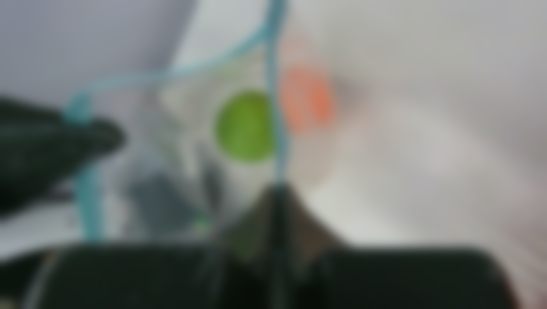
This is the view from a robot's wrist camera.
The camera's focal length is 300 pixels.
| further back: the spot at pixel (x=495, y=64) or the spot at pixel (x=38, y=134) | The spot at pixel (x=495, y=64). |
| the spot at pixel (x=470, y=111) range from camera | 30.0cm. |
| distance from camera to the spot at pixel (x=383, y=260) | 3.1cm. |
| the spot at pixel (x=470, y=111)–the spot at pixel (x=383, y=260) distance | 33.3cm. |
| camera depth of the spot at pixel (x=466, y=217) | 29.9cm. |
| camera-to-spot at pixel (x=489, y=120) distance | 29.0cm. |
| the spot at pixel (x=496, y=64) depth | 28.8cm. |
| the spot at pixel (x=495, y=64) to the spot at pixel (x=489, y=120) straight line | 5.6cm. |
